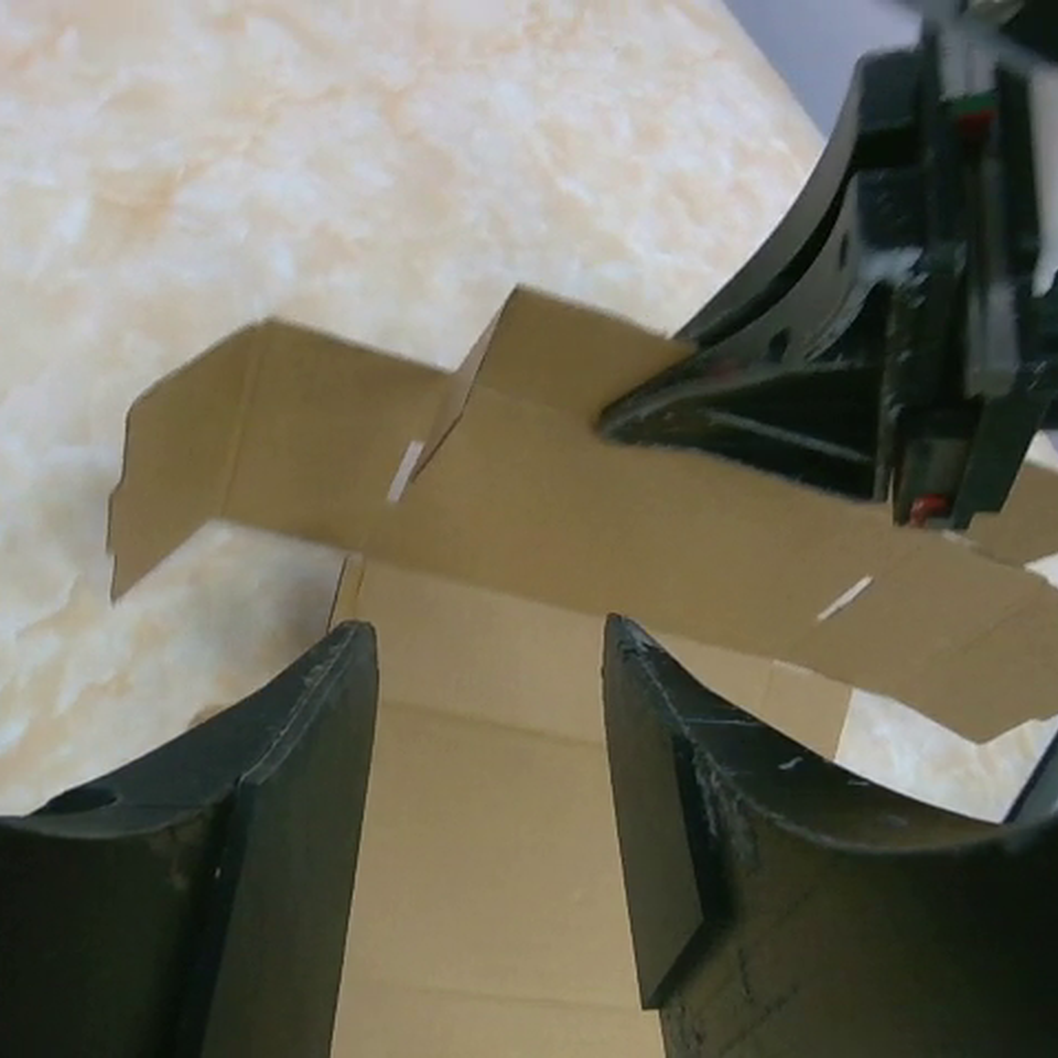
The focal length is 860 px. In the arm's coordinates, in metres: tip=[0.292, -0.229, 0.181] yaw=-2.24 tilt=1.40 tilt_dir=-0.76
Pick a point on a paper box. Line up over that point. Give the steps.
Paper box: pixel (497, 527)
Where the gripper would land: (263, 810)
Offset right in the picture: about 0.054 m
Offset up in the picture: about 0.087 m
Picture right, in the arm's axes = (cos(yaw), sin(yaw)) = (cos(-2.24), sin(-2.24)) = (-0.620, -0.784)
Picture up, in the arm's axes = (-sin(yaw), cos(yaw)) = (0.784, -0.620)
Move = offset right * picture right + offset up * picture up = 0.054 * (-0.620, -0.784) + 0.087 * (0.784, -0.620) = (0.035, -0.096) m
Goal = tip + move = (0.292, -0.229) + (0.035, -0.096) = (0.327, -0.325) m
Distance to move = sqrt(0.035^2 + (-0.096)^2) = 0.102 m
Lined up already (within 0.02 m)? 0.102 >= 0.02, so no
